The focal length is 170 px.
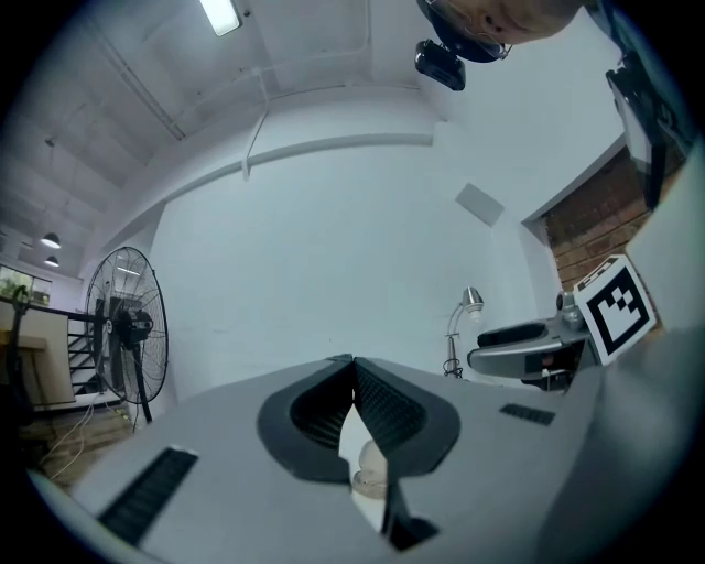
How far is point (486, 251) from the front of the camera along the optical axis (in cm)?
66.6

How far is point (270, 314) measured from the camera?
667 millimetres

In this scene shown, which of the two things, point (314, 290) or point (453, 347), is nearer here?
point (453, 347)

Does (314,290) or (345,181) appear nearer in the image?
(314,290)

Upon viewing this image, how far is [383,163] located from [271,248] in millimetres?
762

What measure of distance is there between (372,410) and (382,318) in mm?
566

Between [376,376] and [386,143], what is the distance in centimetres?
121.3

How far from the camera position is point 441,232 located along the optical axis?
701 millimetres

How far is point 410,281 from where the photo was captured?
2.163 ft

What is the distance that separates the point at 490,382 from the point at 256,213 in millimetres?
1401

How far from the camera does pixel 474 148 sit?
64.5cm

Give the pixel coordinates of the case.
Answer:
(370, 468)

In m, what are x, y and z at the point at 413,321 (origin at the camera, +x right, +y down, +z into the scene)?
(0.239, 0.161, 0.622)

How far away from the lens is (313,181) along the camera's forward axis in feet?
2.68

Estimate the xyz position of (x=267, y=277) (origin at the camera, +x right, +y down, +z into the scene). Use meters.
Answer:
(-0.388, -0.014, 0.707)

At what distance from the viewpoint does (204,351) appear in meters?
0.64

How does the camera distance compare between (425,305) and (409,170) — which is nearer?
(425,305)

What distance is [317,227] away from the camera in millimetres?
745
